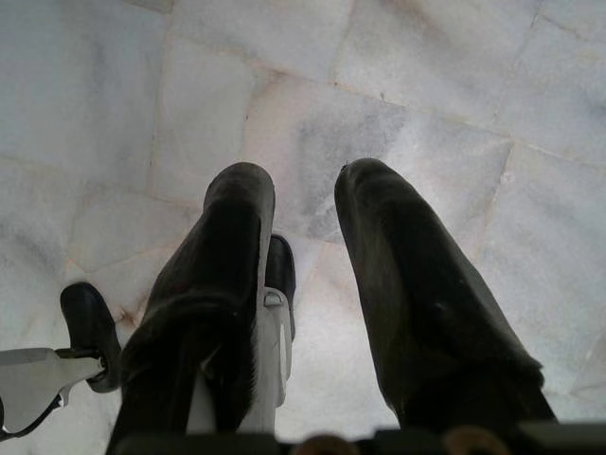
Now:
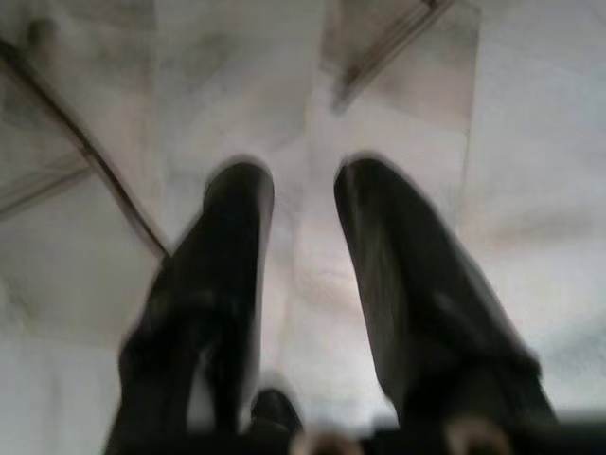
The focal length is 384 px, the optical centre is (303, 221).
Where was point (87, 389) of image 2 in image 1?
[141, 59]
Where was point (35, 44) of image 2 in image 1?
out of view
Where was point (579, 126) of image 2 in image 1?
out of view
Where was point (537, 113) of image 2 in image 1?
out of view
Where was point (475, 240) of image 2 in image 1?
out of view
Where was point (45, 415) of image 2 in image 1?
[101, 78]
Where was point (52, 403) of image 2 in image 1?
[107, 68]
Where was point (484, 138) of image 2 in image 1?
out of view
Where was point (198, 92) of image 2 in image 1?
out of view
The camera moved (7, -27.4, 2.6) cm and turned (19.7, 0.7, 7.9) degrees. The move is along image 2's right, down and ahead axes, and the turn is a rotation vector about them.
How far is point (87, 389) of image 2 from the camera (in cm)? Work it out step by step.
Match in image 1: (141, 59)
Lens distortion: small
Without the rotation = (141, 59) rotated by (-19.7, -0.7, -7.9) degrees = (136, 221)
Shift in y = 221 - 389 = -168 px
Pixels from centre = 221 - 221 = 0 px
Depth = (focal length × move down - pixels from centre × move ahead) / shift = (384 × (-27.4) - 0 × 2.6) / (-168) = (-10521.6 - 0) / (-168) = -10521.6 / (-168) = 62.6 cm
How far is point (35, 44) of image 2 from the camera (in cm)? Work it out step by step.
Match in image 1: out of view, so can't triangulate
Depth ≈ 84.6 cm
